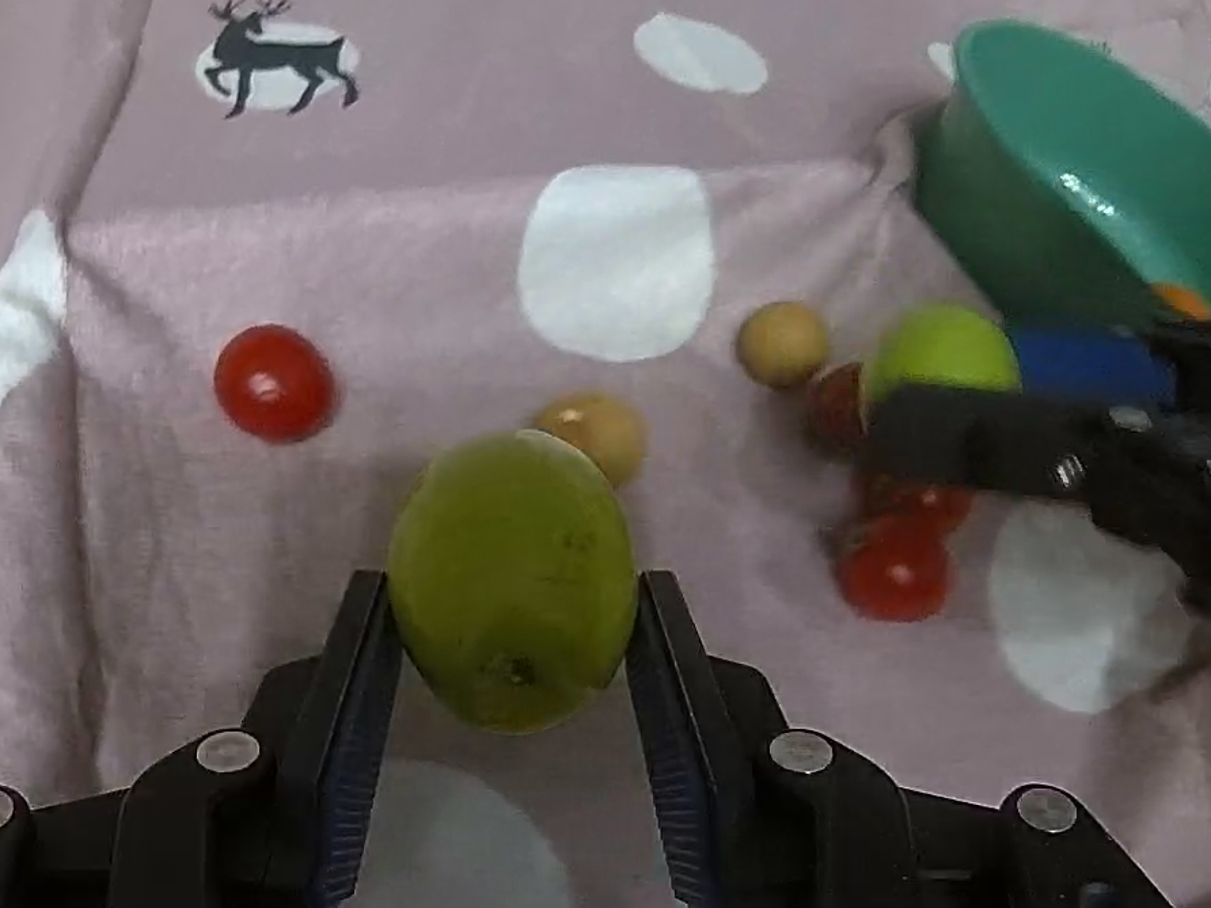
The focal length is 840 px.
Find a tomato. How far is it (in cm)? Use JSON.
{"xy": [269, 377], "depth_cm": 19.7}
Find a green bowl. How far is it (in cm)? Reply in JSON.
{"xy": [1137, 175], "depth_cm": 32.7}
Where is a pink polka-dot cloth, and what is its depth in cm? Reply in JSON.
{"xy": [489, 11], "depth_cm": 37.0}
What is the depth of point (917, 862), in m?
0.06
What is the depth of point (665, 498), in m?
0.22
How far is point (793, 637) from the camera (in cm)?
19.4
